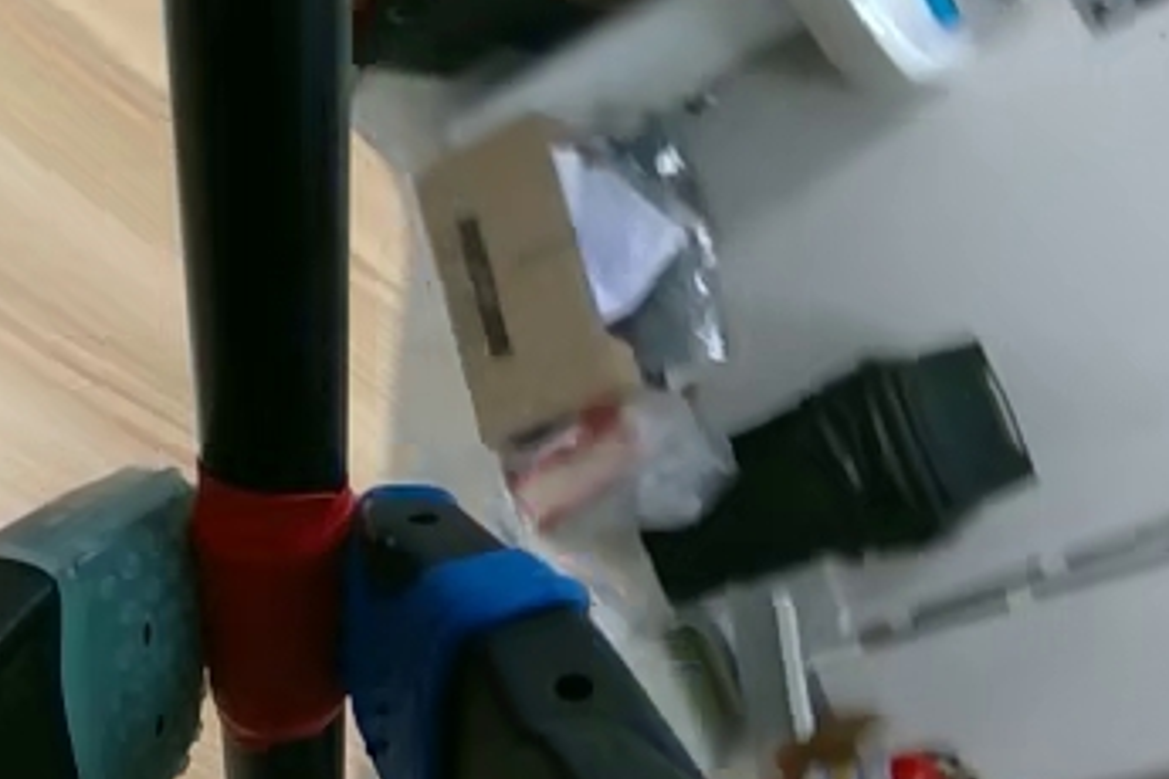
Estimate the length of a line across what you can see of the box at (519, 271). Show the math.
True size ≈ 47.9 cm
Endpoints: (480, 142), (563, 414)
Size in the image = √((563 − 480)² + (414 − 142)²) = 284 px
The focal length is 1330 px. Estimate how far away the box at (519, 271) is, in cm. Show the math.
Depth = focal length × true size / size in the image = 1330 × 47.9 / 284 = 224.3 cm
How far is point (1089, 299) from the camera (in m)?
2.185
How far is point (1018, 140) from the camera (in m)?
2.214
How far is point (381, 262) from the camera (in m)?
0.617
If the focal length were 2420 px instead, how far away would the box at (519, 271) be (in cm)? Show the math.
Depth = focal length × true size / size in the image = 2420 × 47.9 / 284 = 408.2 cm
